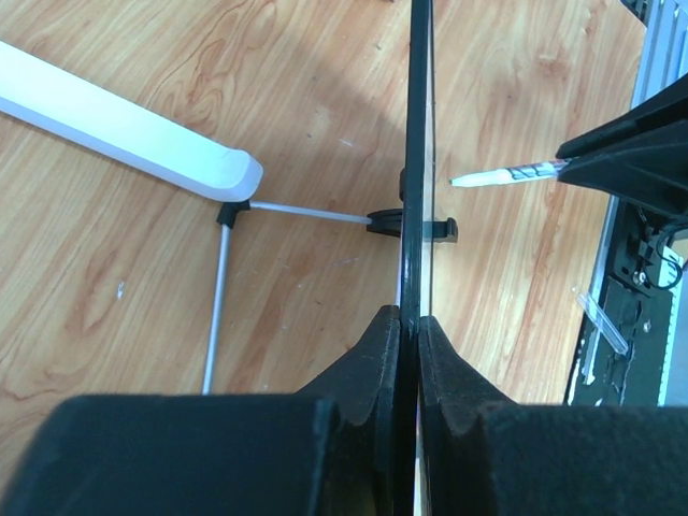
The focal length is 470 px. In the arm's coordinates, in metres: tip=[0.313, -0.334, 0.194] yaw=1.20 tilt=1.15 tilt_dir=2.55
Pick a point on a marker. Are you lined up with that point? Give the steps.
Marker: at (540, 171)
Spot straight below the gripper: (289, 342)
Error right in the image ≈ 0.122 m
Error up in the image ≈ 0.105 m
Image right, in the arm's axes = (cos(yaw), sin(yaw)) = (cos(1.20), sin(1.20)) = (0.362, 0.932)
Image up, in the arm's axes = (-sin(yaw), cos(yaw)) = (-0.932, 0.362)
Move = error right · image right + error up · image up = 0.122 · (0.362, 0.932) + 0.105 · (-0.932, 0.362) = (-0.054, 0.152) m
Goal = tip + move = (0.313, -0.334) + (-0.054, 0.152) = (0.259, -0.182) m
Distance to move = √((-0.054)² + 0.152²) = 0.161 m
Lined up (within 0.02 m)? 0.161 ≥ 0.02, so no
